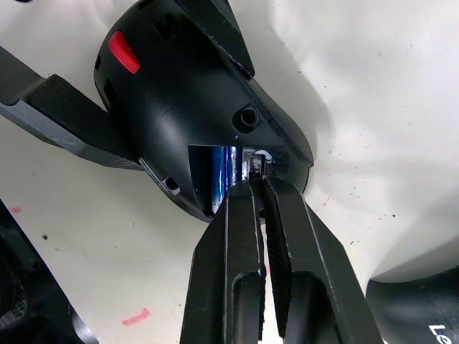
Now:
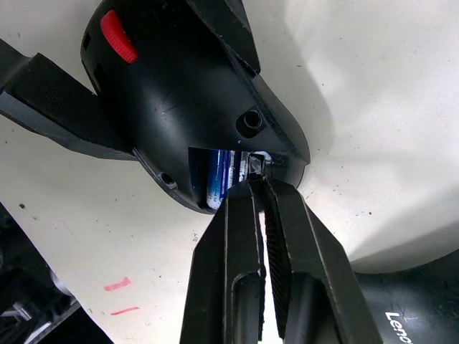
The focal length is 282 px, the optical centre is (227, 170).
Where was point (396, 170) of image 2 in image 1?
[413, 166]
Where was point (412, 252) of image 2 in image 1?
[449, 257]
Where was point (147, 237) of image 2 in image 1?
[164, 261]
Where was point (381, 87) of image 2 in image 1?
[382, 83]
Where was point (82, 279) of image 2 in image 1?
[100, 312]
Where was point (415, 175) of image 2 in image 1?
[434, 170]
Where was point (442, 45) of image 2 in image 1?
[435, 36]
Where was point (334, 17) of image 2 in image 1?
[325, 24]
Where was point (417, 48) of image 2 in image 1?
[410, 42]
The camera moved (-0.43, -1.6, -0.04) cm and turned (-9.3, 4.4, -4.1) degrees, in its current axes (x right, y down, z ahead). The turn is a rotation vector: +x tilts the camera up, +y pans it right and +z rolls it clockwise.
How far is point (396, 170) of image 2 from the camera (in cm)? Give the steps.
Match in image 1: (413, 166)
Lens distortion: small
Without the rotation = (413, 166) rotated by (9.3, -4.4, 4.1) degrees = (387, 133)
Disparity in y = 133 - 170 = -37 px
Pixels from centre = 133 - 170 = -37 px
Depth = (focal length · move down - pixels from centre · move ahead) / disparity = (282 · (-1.6) - (-37) · (-0.04)) / (-37) = (-451.2 - 1.48) / (-37) = -452.68 / (-37) = 12.2 cm
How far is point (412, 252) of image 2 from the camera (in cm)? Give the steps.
Match in image 1: (449, 257)
Lens distortion: too large to triangulate
Estimated depth ≈ 13.8 cm
